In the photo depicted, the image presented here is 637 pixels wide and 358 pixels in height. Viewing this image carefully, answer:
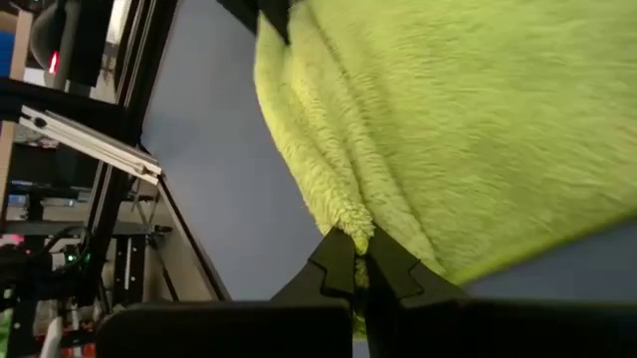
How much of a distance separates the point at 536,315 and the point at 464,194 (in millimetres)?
83

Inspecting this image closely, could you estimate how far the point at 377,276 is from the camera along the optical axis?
0.236 feet

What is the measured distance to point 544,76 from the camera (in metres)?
0.097

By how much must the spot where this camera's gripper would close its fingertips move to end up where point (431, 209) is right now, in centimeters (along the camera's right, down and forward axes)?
(3.1, -0.8, 0.9)

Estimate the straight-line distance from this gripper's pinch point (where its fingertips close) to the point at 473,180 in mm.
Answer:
46

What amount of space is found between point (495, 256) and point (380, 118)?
6.8cm

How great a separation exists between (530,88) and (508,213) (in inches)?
1.57

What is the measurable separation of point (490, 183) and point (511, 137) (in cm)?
1.6

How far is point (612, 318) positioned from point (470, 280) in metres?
0.078

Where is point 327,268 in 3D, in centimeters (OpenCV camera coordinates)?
(0.2, 1.9, 7.1)

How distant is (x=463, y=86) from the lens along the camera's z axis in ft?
0.376

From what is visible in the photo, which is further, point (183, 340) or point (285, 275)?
point (285, 275)

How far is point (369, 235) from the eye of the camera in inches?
3.58

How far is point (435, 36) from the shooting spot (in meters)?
0.122

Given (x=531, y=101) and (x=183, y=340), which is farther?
(x=531, y=101)

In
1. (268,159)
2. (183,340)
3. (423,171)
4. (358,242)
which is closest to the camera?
(183,340)

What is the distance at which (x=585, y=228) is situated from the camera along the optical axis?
87 millimetres

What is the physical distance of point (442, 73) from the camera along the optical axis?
120mm

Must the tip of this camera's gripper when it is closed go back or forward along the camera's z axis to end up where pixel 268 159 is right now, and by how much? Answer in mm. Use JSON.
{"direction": "forward", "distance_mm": 70}

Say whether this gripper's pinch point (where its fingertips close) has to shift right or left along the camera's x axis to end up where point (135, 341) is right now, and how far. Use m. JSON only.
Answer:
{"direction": "left", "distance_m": 0.030}

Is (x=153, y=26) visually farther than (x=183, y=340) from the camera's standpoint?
Yes

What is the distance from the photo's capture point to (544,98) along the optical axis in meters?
0.096

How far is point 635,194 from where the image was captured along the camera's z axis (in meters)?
0.079

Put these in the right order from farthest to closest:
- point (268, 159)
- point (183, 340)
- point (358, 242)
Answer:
point (268, 159) > point (358, 242) > point (183, 340)

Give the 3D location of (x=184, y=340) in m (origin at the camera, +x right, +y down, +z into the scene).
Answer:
(-0.015, 0.017, 0.035)

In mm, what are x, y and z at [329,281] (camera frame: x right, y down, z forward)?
(2, 20, 64)

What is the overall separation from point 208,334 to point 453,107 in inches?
4.35
